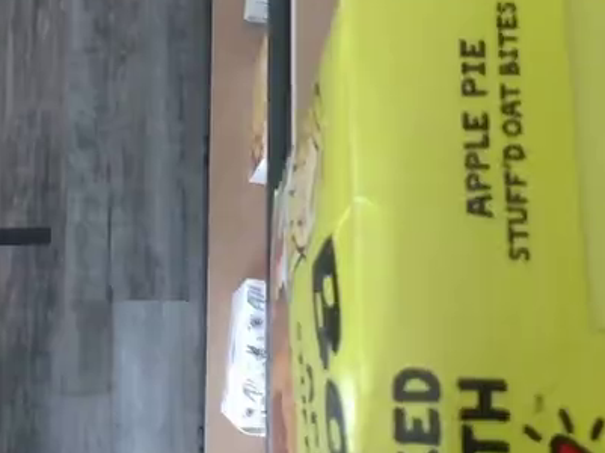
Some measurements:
depth to the spot at (204,328): 1000 mm.
depth to the spot at (156,160): 1020 mm.
depth to the spot at (178,376): 988 mm.
depth to the spot at (119,234): 1001 mm.
depth to the spot at (151,184): 1015 mm.
depth to the spot at (193,284): 1005 mm.
camera range to the spot at (166,145): 1024 mm.
